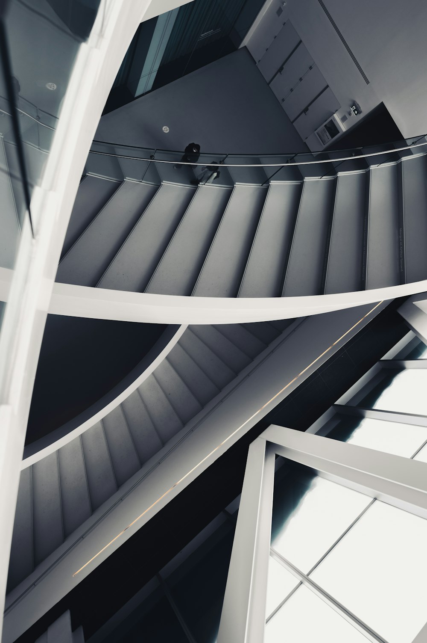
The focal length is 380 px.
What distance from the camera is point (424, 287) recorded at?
5.49 meters

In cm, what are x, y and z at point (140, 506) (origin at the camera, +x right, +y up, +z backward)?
(-119, -303, -621)

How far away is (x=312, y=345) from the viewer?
7.17 m

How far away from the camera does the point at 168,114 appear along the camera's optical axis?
9.50 m

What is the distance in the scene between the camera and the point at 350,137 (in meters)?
9.62

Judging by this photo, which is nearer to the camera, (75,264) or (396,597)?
(396,597)

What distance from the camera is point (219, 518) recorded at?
24.1 feet

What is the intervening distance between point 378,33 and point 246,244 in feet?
19.1

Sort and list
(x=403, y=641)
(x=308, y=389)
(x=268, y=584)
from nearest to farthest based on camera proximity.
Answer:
1. (x=403, y=641)
2. (x=268, y=584)
3. (x=308, y=389)

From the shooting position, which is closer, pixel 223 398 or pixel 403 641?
pixel 403 641

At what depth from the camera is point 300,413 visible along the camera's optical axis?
7340 millimetres

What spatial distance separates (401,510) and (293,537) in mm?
1756

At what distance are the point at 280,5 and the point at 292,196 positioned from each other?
6.39m

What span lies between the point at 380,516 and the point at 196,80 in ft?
34.8

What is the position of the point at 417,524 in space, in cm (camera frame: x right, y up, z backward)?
(210, -208, -390)

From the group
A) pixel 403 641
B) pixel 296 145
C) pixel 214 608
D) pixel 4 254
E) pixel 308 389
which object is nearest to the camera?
pixel 4 254

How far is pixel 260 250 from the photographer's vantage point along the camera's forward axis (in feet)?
19.0

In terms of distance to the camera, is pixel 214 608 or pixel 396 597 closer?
pixel 396 597

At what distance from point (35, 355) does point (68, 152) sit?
1493 millimetres

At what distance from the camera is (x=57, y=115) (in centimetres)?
221

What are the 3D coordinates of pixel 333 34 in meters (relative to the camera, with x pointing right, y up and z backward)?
(2.72, 6.48, -8.59)

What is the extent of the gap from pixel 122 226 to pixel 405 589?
5379 millimetres

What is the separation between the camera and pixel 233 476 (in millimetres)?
7363
